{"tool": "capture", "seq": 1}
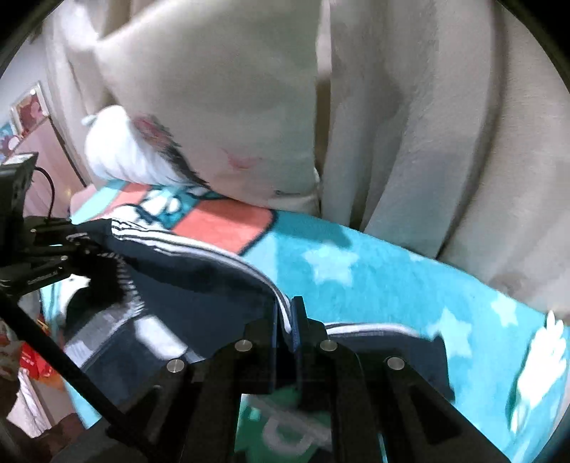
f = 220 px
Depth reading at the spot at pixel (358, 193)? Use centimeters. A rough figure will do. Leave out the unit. 23
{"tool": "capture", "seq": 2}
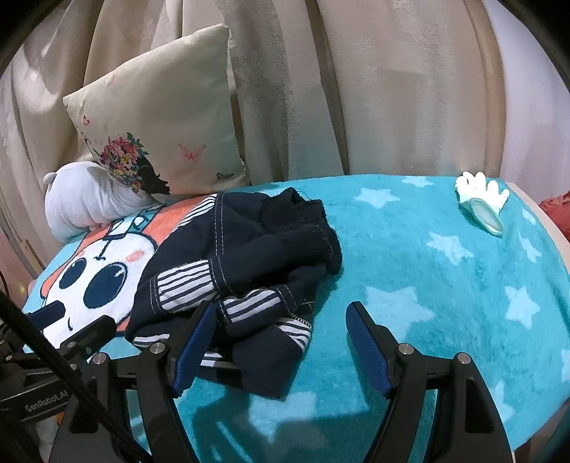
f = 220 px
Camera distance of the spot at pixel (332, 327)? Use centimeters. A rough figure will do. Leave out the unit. 15
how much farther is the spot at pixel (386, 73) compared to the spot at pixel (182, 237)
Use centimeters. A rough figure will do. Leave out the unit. 5
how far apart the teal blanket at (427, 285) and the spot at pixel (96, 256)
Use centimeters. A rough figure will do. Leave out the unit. 51
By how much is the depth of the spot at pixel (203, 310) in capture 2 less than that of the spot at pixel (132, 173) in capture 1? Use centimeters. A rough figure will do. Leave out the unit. 24
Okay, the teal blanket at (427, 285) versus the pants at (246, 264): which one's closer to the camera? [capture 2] pants
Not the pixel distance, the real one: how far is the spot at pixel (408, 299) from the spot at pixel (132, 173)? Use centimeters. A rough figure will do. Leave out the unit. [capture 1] 49
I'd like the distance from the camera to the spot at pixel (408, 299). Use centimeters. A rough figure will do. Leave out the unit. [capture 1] 19
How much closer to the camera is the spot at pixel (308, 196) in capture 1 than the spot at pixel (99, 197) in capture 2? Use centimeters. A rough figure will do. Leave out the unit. 9
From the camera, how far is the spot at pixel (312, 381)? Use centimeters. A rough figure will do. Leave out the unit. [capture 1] 6
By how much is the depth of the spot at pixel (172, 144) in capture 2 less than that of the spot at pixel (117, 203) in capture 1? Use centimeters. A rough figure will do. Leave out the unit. 12
